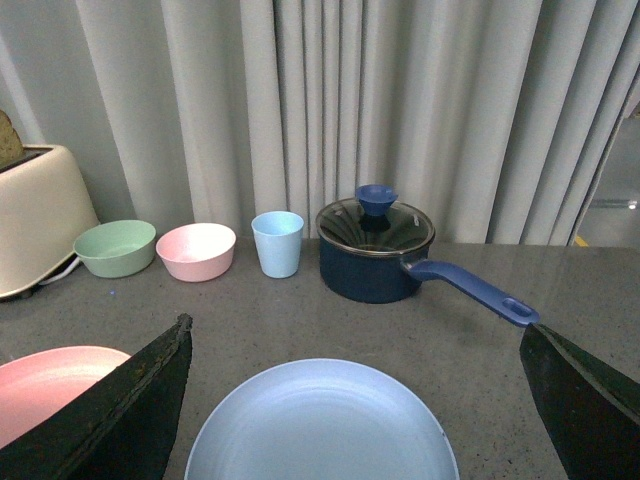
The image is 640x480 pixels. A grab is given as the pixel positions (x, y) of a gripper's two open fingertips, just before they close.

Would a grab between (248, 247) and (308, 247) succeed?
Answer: Yes

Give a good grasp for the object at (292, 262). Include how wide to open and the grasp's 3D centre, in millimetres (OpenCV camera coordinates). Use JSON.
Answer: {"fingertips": [[249, 251], [309, 248]], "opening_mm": 88, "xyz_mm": [-60, 8, 586]}

